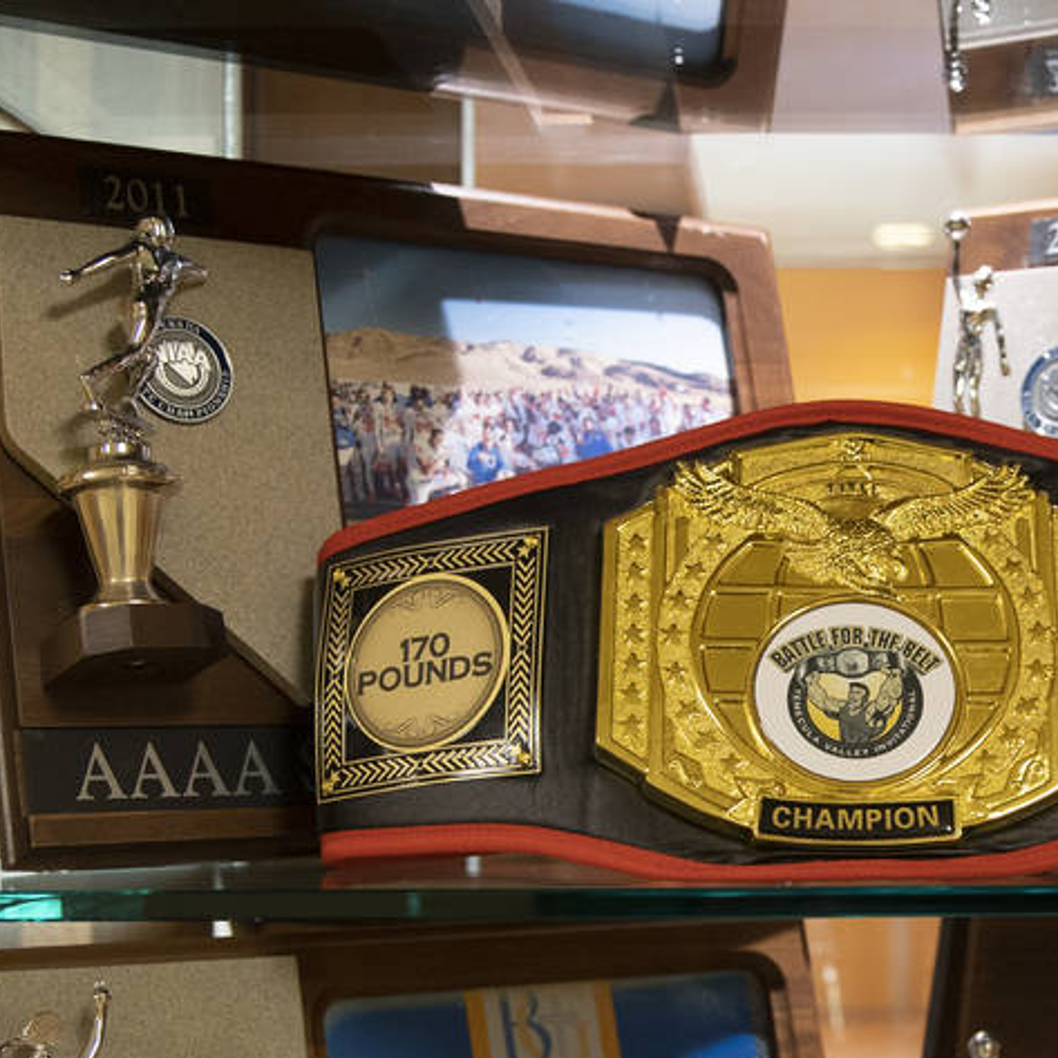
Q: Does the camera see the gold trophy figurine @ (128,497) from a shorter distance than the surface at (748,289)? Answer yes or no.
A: Yes.
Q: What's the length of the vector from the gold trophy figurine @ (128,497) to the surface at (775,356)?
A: The 3D distance between the gold trophy figurine @ (128,497) and the surface at (775,356) comes to 0.42m.
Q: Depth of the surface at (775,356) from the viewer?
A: The camera is separated from the surface at (775,356) by 1.71m.
